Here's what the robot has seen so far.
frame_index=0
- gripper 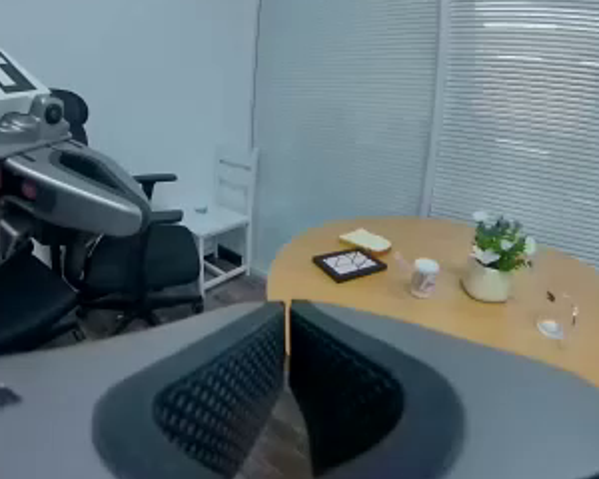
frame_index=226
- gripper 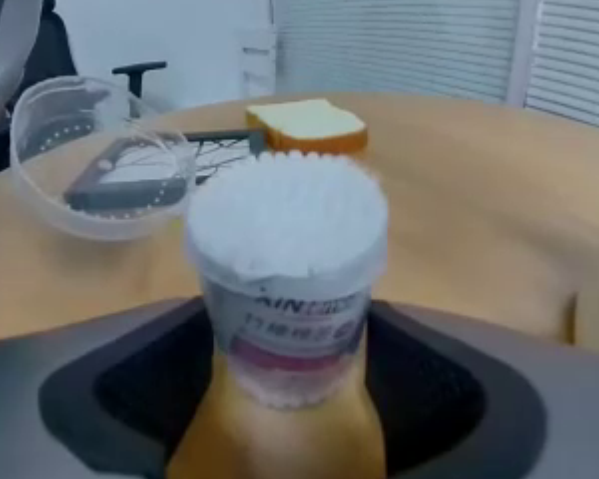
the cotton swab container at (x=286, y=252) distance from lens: 6.4 centimetres.
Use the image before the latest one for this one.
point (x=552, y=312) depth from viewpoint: 59.6 centimetres.
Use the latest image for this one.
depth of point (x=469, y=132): 33.5 centimetres.
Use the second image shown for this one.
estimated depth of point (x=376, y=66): 82.5 centimetres.
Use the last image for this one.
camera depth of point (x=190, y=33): 117.8 centimetres.
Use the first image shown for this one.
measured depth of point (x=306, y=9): 130.4 centimetres.
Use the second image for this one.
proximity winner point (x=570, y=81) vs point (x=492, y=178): Point (x=492, y=178).
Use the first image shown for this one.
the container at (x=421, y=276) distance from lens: 64.2 centimetres.
